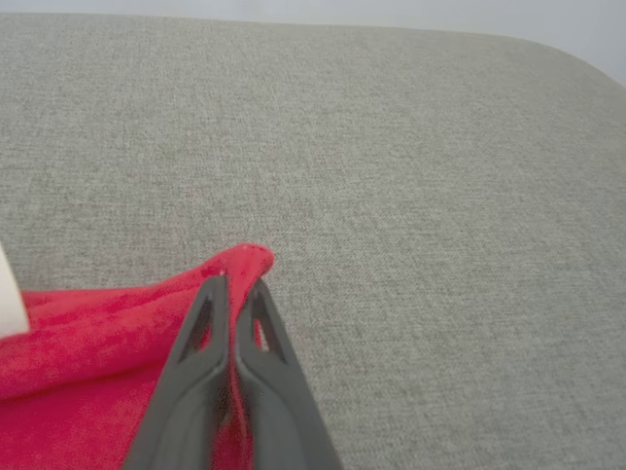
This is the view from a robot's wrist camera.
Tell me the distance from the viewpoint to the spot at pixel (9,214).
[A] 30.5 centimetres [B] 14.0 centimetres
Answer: [B] 14.0 centimetres
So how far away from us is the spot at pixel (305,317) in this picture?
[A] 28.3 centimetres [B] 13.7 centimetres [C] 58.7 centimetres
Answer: [B] 13.7 centimetres
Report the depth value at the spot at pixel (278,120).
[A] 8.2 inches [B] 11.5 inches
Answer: [A] 8.2 inches
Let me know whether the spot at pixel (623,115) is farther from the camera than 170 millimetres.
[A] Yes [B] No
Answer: [A] Yes
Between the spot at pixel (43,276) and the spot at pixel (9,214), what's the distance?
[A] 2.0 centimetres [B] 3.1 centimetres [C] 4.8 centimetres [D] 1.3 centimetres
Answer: [B] 3.1 centimetres
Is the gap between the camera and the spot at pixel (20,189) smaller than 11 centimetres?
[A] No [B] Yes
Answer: [A] No
